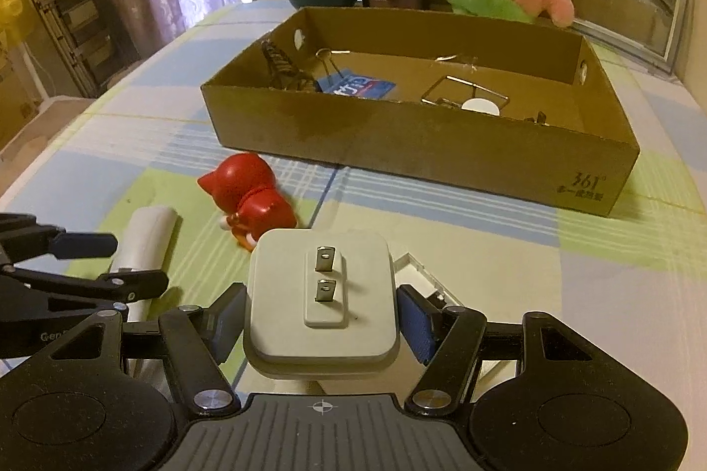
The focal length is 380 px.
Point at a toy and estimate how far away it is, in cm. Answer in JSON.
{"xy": [241, 186], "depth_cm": 24.2}
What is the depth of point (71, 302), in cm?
13.6
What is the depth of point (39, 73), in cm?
144.5
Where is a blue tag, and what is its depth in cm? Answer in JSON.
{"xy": [346, 83], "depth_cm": 32.1}
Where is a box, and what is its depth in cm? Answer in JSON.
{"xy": [576, 161], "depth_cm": 20.2}
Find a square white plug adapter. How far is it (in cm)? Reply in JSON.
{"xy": [321, 315], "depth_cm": 11.5}
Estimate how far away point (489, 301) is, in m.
0.195
